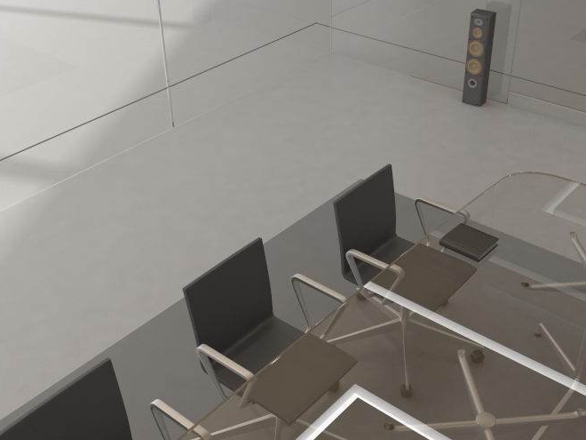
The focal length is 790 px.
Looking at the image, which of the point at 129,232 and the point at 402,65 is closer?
the point at 129,232

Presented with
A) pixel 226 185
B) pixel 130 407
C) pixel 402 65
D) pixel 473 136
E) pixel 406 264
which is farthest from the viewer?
pixel 402 65

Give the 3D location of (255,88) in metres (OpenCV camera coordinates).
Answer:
(-0.30, -1.06, 6.31)

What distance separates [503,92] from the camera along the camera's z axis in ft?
19.5

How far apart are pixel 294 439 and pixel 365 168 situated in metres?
3.01

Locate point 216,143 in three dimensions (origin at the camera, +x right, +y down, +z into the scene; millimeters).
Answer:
(-543, -540, 5552)

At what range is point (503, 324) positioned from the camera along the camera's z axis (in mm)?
2823

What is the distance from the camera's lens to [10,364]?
3.76 meters

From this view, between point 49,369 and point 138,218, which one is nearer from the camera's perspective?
point 49,369

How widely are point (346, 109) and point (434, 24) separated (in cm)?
98

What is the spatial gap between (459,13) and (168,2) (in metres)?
2.18

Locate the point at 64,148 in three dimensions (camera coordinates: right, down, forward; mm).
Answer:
(-1479, -460, 5081)

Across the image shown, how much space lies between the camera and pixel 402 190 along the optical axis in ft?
16.3

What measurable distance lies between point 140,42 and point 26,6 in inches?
35.4

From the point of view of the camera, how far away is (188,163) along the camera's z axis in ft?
17.5

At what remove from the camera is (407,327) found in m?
2.82

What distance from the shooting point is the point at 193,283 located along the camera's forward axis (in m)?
2.94

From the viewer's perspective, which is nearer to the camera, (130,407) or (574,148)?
(130,407)

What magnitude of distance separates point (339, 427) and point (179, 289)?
191 centimetres

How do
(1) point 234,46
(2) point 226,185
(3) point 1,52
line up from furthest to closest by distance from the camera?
(1) point 234,46 > (2) point 226,185 > (3) point 1,52

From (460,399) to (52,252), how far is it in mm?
2764

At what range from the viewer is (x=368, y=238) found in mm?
3626

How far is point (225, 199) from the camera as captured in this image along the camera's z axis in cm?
493
